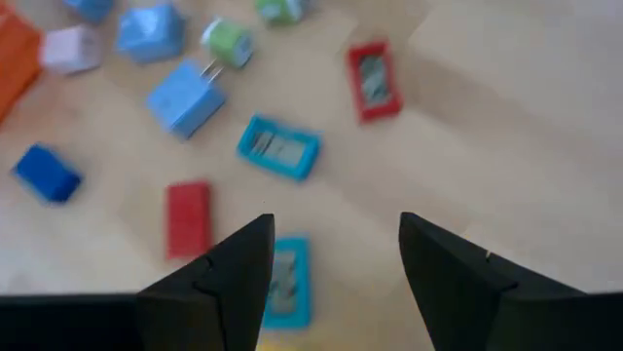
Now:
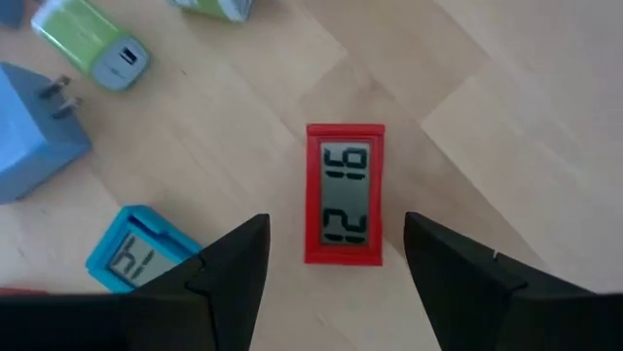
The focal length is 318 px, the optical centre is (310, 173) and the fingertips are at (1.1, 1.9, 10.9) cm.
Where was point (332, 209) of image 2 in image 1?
[368, 87]
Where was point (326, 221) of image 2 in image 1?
[366, 94]
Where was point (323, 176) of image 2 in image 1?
[360, 71]
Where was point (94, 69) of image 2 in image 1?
[233, 50]
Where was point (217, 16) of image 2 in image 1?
[287, 19]
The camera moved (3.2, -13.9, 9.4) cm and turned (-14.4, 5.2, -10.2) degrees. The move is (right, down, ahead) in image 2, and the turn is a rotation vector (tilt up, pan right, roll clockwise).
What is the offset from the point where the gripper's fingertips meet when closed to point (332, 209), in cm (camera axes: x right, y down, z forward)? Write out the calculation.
Match in image 1: (368, 87)
Lens distortion: small
With the camera's turn undone = (368, 87) rotated by (14.4, -5.2, 10.2) degrees = (366, 6)
Disparity in y = 6 - 209 = -203 px
Pixels from centre = 6 - 173 = -167 px
Depth = (focal length * move down - pixels from centre * move ahead) / disparity = (318 * (-13.9) - (-167) * 9.4) / (-203) = (-4420.2 - (-1569.8)) / (-203) = -2850.4 / (-203) = 14.0 cm
Right of the camera = (x - centre x) * depth / focal length = (332 - 310) * 14.0 / 318 = 1.0 cm
Down from the camera = (y - centre y) * depth / focal length = (209 - 173) * 14.0 / 318 = 1.6 cm
Offset = (right, down, depth) - fingertips = (1.0, 1.6, 14.0) - (1.1, 1.9, 10.9) = (-0.1, -0.3, 3.1) cm
Between the fingers? no
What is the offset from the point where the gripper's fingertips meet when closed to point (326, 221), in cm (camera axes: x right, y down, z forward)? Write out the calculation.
Match in image 1: (366, 94)
Lens distortion: small
With the camera's turn undone = (366, 94) rotated by (14.4, -5.2, 10.2) degrees = (362, 14)
Disparity in y = 14 - 221 = -207 px
Pixels from centre = 14 - 173 = -159 px
Depth = (focal length * move down - pixels from centre * move ahead) / disparity = (318 * (-13.9) - (-159) * 9.4) / (-207) = (-4420.2 - (-1494.6)) / (-207) = -2925.6 / (-207) = 14.1 cm
Right of the camera = (x - centre x) * depth / focal length = (326 - 310) * 14.1 / 318 = 0.7 cm
Down from the camera = (y - centre y) * depth / focal length = (221 - 173) * 14.1 / 318 = 2.1 cm
Offset = (right, down, depth) - fingertips = (0.7, 2.1, 14.1) - (1.1, 1.9, 10.9) = (-0.4, 0.2, 3.2) cm
Between the fingers? no
